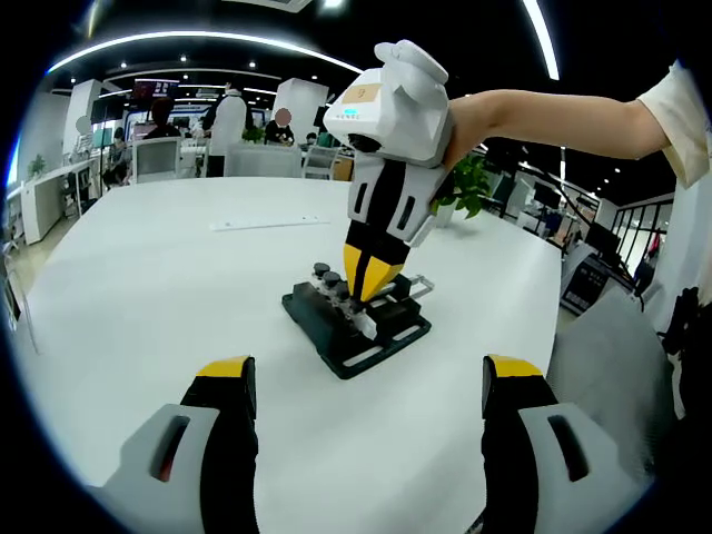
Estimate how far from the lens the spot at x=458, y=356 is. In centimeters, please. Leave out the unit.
26.4
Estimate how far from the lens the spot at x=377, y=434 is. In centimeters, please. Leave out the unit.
15.7
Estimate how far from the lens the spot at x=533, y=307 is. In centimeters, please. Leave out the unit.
43.2
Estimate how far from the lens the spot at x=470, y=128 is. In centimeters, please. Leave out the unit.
15.6
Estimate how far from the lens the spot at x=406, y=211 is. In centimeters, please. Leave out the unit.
17.7
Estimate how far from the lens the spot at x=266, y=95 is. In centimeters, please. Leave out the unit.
449.9
